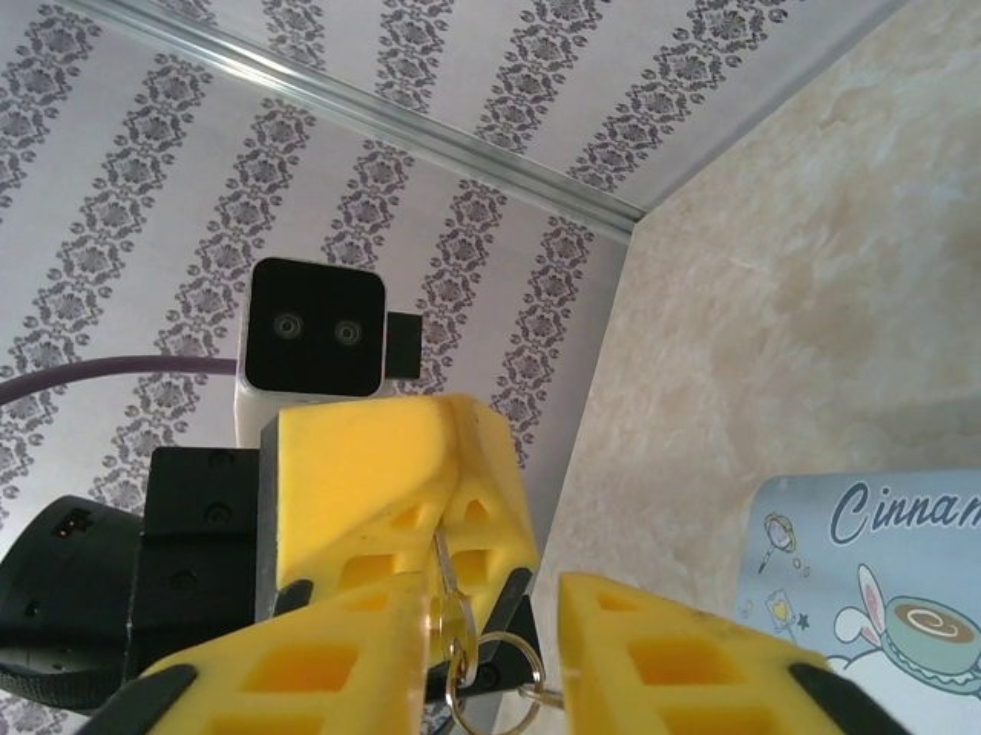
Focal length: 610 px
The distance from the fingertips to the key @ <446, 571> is 0.017m.
